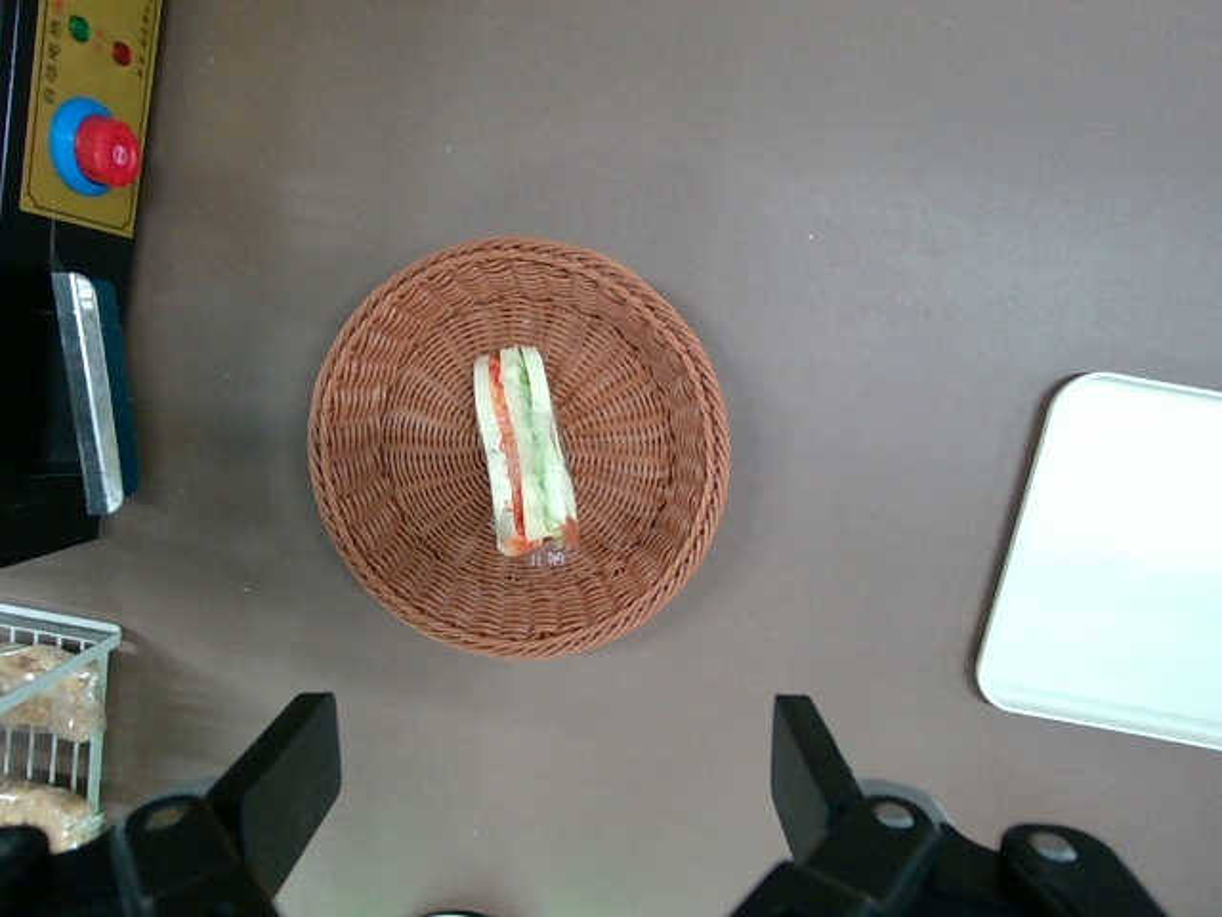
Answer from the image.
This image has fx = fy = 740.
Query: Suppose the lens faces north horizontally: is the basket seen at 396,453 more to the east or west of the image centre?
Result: West.
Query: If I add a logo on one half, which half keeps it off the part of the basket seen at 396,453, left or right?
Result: Right.
